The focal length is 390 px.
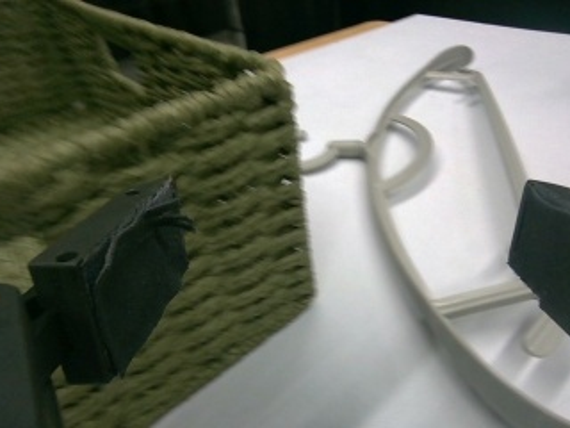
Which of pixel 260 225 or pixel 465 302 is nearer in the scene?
pixel 260 225

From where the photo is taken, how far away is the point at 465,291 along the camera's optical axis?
0.629 feet

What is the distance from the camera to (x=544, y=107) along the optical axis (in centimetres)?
36.2

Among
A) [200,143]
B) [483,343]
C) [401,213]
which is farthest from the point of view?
[401,213]

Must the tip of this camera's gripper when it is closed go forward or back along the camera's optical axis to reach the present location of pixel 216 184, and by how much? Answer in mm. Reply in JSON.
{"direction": "forward", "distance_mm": 20}

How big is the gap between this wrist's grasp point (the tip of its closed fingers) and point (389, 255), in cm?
12.1

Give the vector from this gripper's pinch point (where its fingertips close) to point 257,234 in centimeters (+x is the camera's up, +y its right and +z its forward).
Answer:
(-0.6, -3.1, 4.1)

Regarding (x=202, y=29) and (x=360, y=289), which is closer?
(x=360, y=289)

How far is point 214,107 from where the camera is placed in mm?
118

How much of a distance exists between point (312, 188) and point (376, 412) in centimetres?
16.7

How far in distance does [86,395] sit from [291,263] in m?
0.088

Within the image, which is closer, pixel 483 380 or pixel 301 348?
pixel 483 380

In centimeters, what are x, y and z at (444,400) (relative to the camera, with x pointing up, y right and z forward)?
(-7.6, 6.5, 15.2)

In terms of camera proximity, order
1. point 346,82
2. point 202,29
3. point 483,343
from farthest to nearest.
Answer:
point 202,29 > point 346,82 > point 483,343

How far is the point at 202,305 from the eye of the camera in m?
0.149

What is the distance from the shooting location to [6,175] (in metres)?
0.097

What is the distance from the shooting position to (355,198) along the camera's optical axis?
0.884ft

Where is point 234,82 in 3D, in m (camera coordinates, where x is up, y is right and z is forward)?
(0.041, -0.015, 0.122)

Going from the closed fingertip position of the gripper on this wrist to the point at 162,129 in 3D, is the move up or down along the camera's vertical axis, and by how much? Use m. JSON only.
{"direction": "up", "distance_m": 0.026}

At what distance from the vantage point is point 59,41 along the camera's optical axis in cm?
38.0

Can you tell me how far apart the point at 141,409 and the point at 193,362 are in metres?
0.024

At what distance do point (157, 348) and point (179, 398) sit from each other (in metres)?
0.032

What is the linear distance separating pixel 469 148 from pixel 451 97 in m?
0.117

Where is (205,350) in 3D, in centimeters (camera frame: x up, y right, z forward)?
(-5.5, -3.2, 16.1)

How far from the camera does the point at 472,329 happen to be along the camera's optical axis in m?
0.176

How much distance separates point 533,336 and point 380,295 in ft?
0.240

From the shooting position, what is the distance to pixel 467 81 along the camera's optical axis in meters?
0.425
